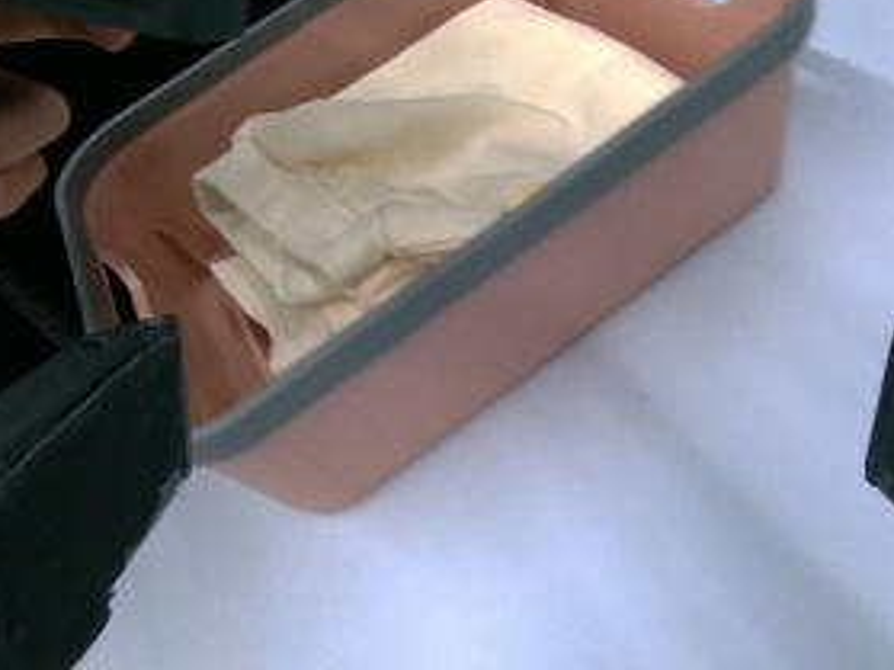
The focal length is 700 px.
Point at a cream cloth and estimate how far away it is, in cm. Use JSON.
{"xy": [360, 181], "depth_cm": 28.5}
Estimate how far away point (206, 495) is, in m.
0.29
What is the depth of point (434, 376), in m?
0.23
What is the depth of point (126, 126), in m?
0.31
